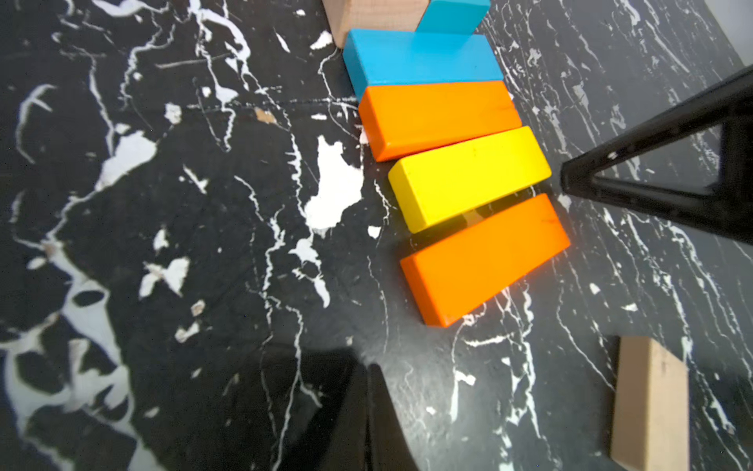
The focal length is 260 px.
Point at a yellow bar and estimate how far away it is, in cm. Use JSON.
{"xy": [448, 180], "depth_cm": 11.9}
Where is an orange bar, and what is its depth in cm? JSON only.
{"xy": [464, 269], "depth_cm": 11.0}
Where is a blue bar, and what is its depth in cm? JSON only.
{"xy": [388, 57], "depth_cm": 12.6}
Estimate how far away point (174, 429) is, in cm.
7.8
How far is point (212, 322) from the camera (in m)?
0.088
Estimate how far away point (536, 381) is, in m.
0.125
